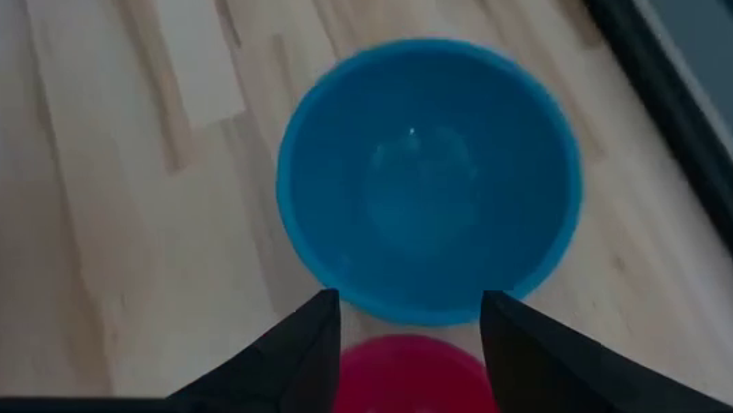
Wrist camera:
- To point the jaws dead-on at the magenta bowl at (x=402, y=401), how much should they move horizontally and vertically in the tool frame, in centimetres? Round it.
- It's 1 cm right and 12 cm down in the gripper's frame.
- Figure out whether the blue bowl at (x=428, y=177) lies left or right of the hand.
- Right, I think.
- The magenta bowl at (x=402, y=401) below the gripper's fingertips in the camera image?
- Yes.
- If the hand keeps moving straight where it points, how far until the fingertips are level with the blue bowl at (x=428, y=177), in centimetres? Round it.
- 17 cm from the fingertips.
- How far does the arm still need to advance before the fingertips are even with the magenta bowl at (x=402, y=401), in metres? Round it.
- Around 0.10 m forward.
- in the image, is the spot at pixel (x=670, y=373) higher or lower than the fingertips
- In the image, the spot at pixel (x=670, y=373) appears lower than the fingertips.
